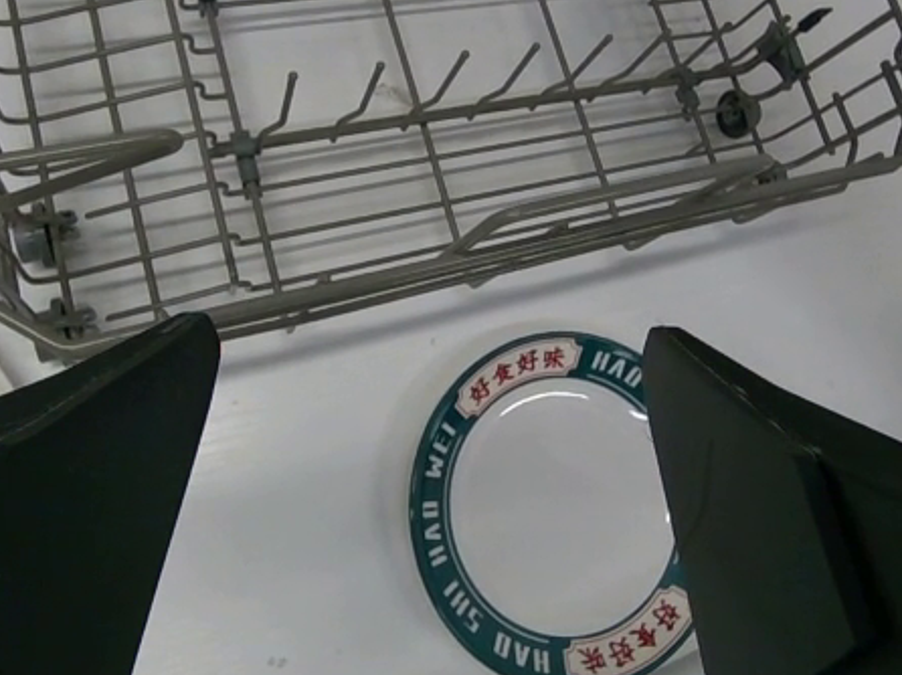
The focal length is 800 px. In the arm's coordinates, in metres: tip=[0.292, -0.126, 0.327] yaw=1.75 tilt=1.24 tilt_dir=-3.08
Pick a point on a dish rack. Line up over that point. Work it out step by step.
Dish rack: pixel (302, 39)
Going straight down, the gripper lands at: (269, 459)
Error right in the picture ≈ -0.003 m
Error up in the picture ≈ 0.253 m
Picture right, in the arm's axes = (cos(yaw), sin(yaw)) = (cos(1.75), sin(1.75)) = (-0.178, 0.984)
Picture up, in the arm's axes = (-sin(yaw), cos(yaw)) = (-0.984, -0.178)
Move = error right · picture right + error up · picture up = -0.003 · (-0.178, 0.984) + 0.253 · (-0.984, -0.178) = (-0.248, -0.048) m
Target = tip + move = (0.292, -0.126) + (-0.248, -0.048) = (0.044, -0.174) m
Length of the move = √((-0.248)² + (-0.048)²) = 0.253 m
Lined up already (within 0.02 m)? 0.253 ≥ 0.02, so no
